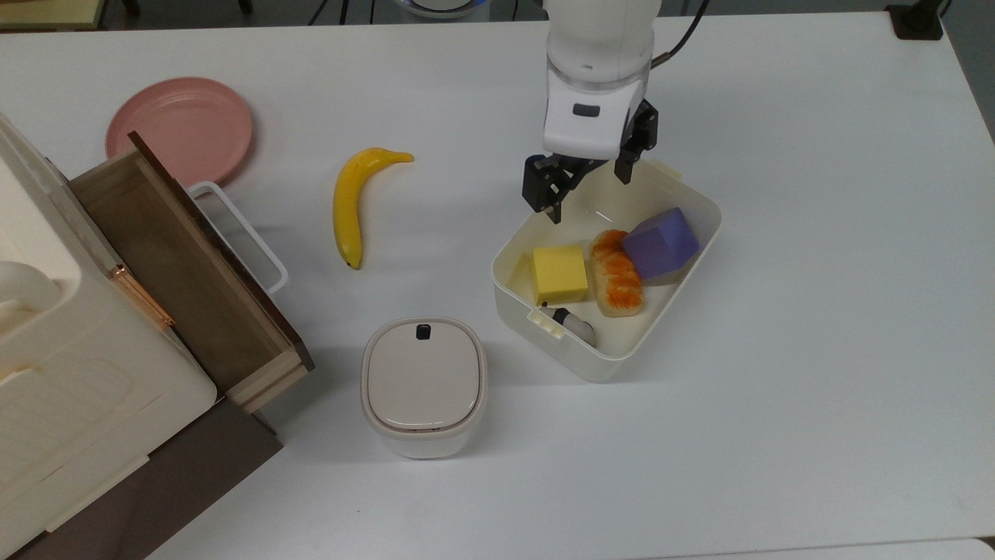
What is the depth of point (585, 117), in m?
0.554
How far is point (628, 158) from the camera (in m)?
0.708
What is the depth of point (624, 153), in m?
0.696
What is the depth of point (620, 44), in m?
0.520
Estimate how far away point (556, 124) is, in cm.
55.6
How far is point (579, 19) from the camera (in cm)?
50.0
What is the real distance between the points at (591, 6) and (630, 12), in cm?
2.9
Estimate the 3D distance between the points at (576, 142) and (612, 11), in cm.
10.4
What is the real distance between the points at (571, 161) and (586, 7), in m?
0.192
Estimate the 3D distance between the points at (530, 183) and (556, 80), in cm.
13.5
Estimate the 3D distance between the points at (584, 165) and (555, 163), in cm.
3.0
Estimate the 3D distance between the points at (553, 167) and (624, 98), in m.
0.128
